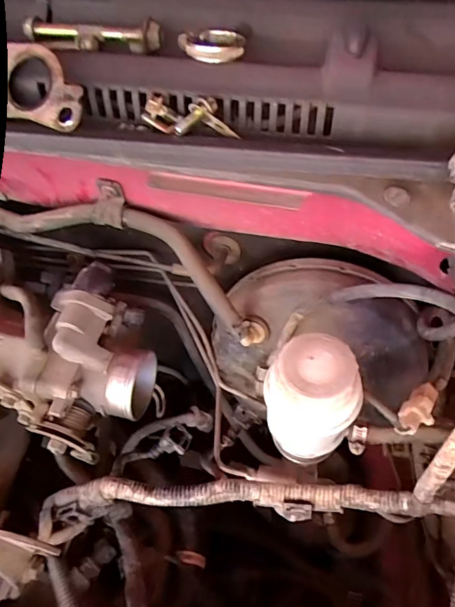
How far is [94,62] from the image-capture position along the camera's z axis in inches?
12.86

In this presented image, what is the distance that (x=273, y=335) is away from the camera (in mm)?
404

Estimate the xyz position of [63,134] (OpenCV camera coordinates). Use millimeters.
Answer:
(-112, -115, 311)

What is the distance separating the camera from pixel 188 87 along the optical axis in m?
0.32

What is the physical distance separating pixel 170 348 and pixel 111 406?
0.21 meters

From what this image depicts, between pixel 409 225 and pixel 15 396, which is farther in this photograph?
pixel 15 396

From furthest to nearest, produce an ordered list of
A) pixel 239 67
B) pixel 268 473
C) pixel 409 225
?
pixel 268 473, pixel 239 67, pixel 409 225

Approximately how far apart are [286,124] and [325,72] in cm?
4.0

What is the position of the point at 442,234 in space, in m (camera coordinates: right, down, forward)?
(0.130, -0.042, 0.276)

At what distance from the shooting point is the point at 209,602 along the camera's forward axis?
45.5 cm

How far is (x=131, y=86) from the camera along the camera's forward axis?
1.050 ft

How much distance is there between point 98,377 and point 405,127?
0.29 m

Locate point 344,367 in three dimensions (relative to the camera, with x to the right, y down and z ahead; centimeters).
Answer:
(7.1, 3.9, 27.4)

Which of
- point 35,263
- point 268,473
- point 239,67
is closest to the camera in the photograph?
point 239,67

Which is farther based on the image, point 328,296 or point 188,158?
point 328,296

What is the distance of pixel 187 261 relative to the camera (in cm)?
39.3

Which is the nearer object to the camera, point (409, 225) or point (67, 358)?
point (409, 225)

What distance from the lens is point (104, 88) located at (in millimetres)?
319

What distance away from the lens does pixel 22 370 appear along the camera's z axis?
36.5cm

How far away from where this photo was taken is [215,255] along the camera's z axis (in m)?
0.47

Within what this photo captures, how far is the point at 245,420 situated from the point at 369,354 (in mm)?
122

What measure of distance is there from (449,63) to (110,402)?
1.189 ft

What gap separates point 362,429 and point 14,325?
0.972ft
